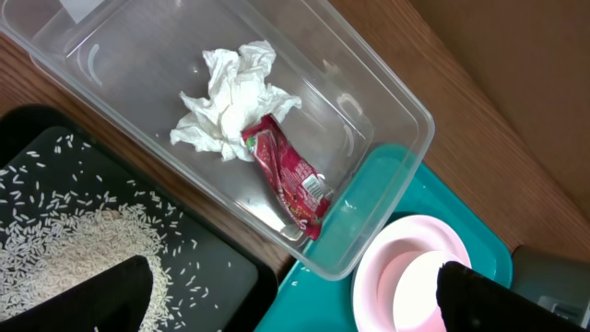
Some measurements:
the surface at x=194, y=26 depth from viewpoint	12.4 in
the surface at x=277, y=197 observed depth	11.8 in
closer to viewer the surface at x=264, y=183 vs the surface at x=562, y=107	the surface at x=264, y=183
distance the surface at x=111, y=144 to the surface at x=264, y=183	6.0 in
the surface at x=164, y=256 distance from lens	11.5 in
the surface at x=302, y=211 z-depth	12.6 in
